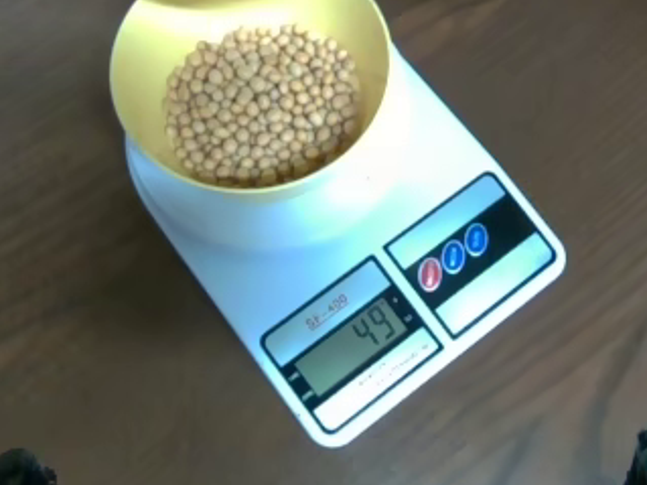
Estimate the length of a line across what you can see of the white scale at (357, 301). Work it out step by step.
Physical size ≈ 15.1 cm
Edge pixels: (219, 307), (461, 125)
Apparent size = √((461 - 219)² + (307 - 125)²) = 303 px
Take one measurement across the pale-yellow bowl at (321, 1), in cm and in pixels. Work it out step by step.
Physical size ≈ 11.8 cm
Edge pixels: (117, 112), (392, 57)
Apparent size = √((392 - 117)² + (112 - 57)²) = 280 px
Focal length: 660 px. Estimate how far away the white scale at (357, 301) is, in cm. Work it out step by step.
Distance = focal length × physical size / apparent size = 660 × 15.1 / 303 = 32.9 cm
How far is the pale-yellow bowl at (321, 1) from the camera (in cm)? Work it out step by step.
Distance = focal length × physical size / apparent size = 660 × 11.8 / 280 = 27.8 cm
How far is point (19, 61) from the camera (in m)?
0.374
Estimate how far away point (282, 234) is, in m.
0.305
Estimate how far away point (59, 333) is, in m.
0.328
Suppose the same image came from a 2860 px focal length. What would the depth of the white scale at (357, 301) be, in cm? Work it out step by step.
Distance = focal length × physical size / apparent size = 2860 × 15.1 / 303 = 142.5 cm
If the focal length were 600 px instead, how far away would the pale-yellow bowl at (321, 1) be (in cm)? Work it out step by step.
Distance = focal length × physical size / apparent size = 600 × 11.8 / 280 = 25.3 cm
